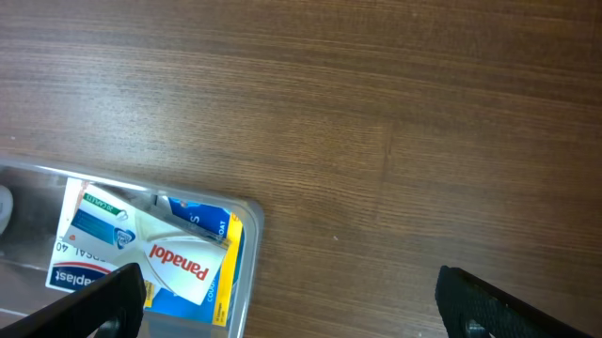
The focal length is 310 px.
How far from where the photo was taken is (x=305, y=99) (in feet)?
0.965

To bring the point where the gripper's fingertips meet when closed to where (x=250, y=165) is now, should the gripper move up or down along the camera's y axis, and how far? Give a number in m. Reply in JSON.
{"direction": "up", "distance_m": 0.037}

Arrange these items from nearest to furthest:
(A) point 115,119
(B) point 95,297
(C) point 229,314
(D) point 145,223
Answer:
(B) point 95,297
(D) point 145,223
(C) point 229,314
(A) point 115,119

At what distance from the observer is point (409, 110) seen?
28.7 centimetres

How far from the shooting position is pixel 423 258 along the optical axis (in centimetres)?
28.4

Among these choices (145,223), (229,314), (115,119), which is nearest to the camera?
(145,223)

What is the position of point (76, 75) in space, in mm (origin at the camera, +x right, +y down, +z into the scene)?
(-229, -96, 312)

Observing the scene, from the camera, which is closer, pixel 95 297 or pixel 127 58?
pixel 95 297

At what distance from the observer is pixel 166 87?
0.305m

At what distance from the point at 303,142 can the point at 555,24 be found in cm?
25.5

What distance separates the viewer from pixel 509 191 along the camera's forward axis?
0.279 metres

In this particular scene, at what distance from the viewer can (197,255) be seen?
0.240 meters

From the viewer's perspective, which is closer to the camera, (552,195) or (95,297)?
(95,297)

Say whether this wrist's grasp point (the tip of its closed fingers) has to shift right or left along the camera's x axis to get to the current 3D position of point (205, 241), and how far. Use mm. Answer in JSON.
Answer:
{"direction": "left", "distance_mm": 73}

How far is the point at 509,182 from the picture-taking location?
0.279 metres

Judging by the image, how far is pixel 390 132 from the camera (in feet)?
0.944

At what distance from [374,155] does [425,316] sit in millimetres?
159

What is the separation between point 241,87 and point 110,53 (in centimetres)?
14.3

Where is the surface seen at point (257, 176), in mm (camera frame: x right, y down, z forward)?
(-40, 9, 297)

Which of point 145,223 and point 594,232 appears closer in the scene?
point 145,223

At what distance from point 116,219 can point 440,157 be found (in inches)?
11.17

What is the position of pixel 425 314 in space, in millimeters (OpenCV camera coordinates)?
(120, 137, 284)

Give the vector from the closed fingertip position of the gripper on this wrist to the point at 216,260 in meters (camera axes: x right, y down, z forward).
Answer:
(-0.064, 0.039, 0.146)

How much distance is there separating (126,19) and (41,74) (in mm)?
107

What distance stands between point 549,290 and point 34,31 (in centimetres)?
56.9

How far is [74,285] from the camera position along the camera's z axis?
0.265m

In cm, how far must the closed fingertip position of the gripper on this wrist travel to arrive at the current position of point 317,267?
20.7
